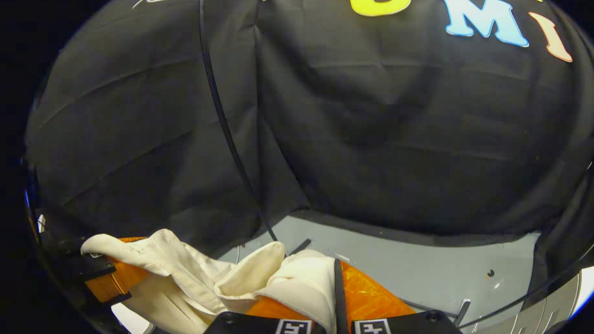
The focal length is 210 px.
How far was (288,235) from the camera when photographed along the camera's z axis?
1.124 metres

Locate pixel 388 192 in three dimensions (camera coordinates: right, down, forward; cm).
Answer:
(41.6, 12.9, 86.6)

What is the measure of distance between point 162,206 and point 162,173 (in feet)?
0.585

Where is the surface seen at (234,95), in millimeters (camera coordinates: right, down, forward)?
(-306, -381, 895)

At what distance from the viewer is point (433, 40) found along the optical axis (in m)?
0.473

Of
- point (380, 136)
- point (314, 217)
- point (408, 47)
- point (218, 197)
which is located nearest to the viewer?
point (408, 47)

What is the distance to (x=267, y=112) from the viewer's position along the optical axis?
1048 mm

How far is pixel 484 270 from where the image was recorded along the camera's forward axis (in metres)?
0.466

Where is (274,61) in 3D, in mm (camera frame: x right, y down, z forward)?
(-124, -571, 868)

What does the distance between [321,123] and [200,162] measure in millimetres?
570

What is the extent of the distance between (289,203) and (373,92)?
87.6 centimetres

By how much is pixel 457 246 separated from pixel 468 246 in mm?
54

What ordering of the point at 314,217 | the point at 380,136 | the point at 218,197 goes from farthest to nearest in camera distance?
1. the point at 314,217
2. the point at 218,197
3. the point at 380,136

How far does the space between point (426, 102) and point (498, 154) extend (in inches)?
14.40

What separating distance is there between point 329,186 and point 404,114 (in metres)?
0.570

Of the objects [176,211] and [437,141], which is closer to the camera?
[437,141]

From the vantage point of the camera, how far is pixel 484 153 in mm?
527

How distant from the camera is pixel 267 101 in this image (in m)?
1.014

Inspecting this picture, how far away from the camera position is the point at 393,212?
2.953 ft

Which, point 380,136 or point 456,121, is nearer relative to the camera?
point 456,121

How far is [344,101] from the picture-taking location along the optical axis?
0.783 m

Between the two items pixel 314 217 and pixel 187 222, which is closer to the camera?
pixel 187 222

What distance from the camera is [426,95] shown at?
23.06 inches
